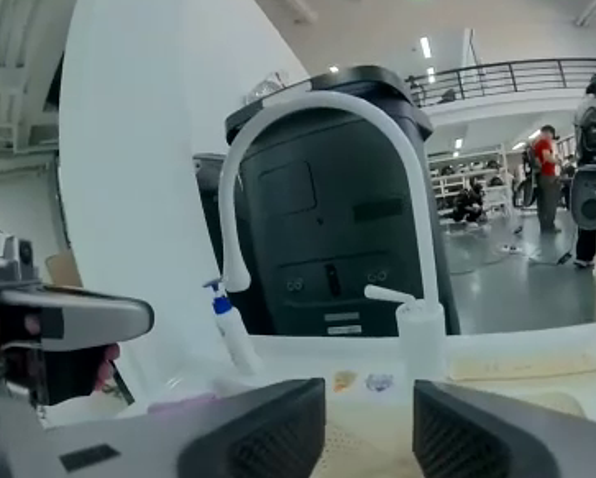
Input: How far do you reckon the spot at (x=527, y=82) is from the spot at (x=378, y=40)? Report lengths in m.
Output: About 3.313m apart.
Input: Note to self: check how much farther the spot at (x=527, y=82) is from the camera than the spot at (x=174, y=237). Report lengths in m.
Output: 2.681m more distance.
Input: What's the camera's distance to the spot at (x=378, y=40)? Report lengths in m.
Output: Roughly 4.519m.
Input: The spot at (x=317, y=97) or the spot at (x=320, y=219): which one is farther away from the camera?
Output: Probably the spot at (x=320, y=219).
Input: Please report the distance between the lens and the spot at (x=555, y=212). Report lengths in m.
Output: Estimated at 2.043m.
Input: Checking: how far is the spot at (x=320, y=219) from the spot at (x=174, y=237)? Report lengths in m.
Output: Straight line: 0.326m.
